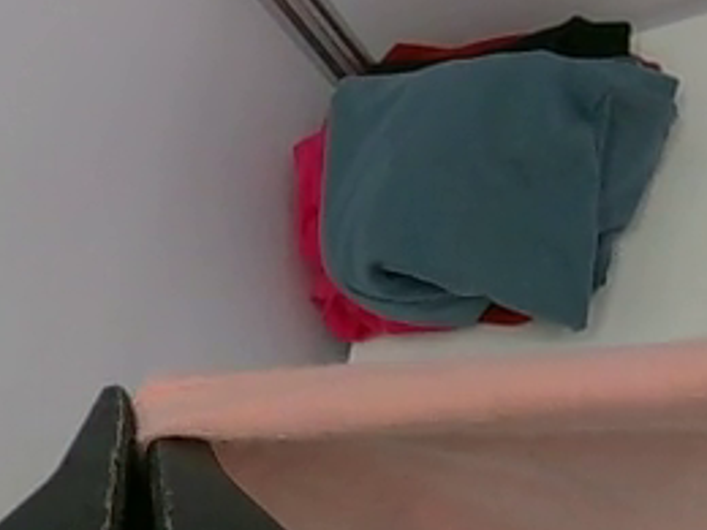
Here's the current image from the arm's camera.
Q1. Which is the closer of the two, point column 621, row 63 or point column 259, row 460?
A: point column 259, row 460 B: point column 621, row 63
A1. A

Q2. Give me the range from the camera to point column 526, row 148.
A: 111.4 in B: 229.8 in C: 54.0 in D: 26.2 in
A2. D

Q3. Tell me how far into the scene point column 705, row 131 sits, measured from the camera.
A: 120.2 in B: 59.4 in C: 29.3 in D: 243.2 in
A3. C

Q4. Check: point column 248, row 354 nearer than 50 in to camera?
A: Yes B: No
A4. A

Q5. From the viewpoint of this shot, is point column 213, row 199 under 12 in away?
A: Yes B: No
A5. B

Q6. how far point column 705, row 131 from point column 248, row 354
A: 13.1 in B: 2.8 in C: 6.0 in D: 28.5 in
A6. A

